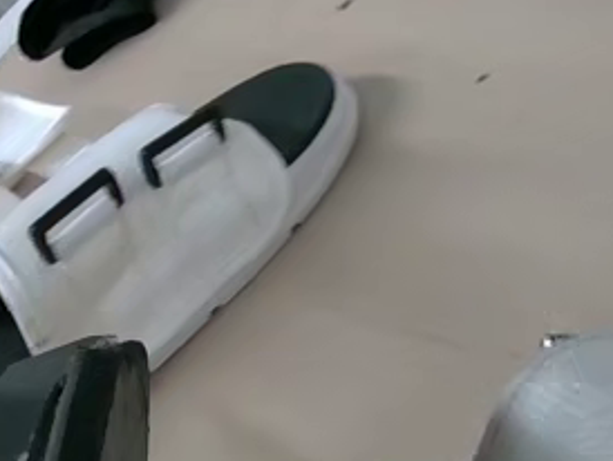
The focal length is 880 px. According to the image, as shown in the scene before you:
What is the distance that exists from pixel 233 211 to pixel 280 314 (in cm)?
4.7

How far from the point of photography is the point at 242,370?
250 mm

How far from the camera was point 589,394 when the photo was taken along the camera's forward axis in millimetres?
73

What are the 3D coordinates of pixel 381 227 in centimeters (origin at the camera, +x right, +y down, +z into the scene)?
(2.1, 0.0, 26.2)

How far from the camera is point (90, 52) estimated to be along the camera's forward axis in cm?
57.9

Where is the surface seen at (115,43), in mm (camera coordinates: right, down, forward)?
(-125, -120, 574)

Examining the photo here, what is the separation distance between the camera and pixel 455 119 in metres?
0.283

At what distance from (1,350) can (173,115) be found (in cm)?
11.1

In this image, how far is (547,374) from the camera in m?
0.078

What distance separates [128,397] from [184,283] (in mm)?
205

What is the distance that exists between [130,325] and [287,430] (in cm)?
7.8

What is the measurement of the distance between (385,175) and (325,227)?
2.5cm

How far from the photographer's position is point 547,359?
8.0cm

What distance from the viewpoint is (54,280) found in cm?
26.4

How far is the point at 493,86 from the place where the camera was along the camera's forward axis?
0.940 ft

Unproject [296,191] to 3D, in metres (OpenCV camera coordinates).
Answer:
(-0.004, -0.012, 0.296)

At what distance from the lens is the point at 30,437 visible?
0.067 metres
